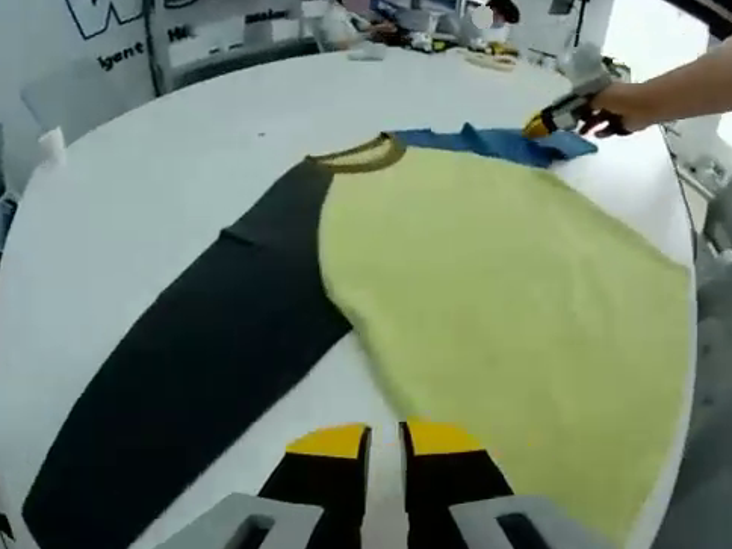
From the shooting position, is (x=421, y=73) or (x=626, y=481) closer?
(x=626, y=481)

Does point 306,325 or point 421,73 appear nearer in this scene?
point 306,325

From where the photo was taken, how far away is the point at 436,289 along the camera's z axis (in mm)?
230

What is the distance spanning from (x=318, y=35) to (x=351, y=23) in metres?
0.22

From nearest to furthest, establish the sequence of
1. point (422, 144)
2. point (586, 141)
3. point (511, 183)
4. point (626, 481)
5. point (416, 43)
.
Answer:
point (626, 481), point (511, 183), point (422, 144), point (586, 141), point (416, 43)

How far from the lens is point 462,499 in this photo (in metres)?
0.06

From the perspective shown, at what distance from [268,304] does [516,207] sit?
0.26 meters

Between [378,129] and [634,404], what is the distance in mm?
444

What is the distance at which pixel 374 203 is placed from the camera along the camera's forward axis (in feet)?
0.98

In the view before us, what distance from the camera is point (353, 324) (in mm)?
209

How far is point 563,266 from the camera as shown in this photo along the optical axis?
250mm

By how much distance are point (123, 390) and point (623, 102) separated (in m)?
0.61

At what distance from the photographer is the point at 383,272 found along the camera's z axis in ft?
0.78

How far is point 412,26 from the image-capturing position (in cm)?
264.8

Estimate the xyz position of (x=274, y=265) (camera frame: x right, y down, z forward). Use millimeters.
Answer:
(-71, -7, 242)

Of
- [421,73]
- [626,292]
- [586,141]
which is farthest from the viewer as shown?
[421,73]

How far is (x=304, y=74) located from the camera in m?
0.69

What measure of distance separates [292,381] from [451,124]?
449mm

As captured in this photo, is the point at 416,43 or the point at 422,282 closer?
the point at 422,282

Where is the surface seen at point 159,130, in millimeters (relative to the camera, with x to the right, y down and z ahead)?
(-395, -269, 471)

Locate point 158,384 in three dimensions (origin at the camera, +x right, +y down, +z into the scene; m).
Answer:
(-0.138, 0.071, 0.169)

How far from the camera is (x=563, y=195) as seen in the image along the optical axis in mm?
335

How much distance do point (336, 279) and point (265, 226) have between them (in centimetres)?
9.2
